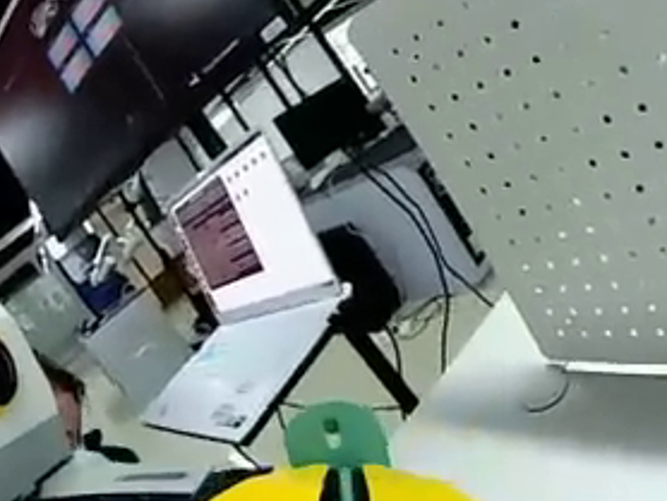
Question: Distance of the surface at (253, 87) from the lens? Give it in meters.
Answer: 5.424

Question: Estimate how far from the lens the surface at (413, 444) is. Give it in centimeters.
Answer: 50.3

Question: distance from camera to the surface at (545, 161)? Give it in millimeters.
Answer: 329

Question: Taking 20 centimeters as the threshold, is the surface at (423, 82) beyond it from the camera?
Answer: yes

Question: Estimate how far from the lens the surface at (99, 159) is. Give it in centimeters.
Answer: 68.0

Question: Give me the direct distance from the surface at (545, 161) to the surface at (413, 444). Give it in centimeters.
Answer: 32.4

